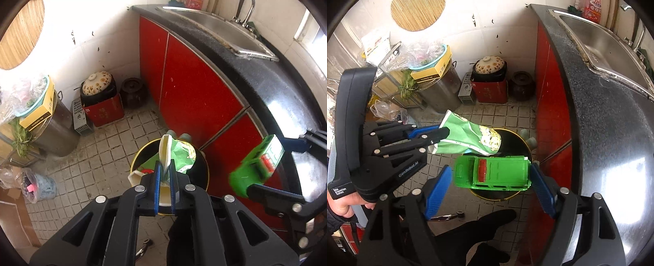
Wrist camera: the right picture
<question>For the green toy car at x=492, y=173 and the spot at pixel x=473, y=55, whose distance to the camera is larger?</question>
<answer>The spot at pixel x=473, y=55.</answer>
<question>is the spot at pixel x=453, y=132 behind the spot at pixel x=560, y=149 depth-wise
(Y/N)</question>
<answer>N.</answer>
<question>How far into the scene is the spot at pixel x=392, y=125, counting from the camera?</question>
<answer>12.9 cm.</answer>
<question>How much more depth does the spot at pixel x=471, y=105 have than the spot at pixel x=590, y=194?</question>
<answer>102.4 cm.</answer>
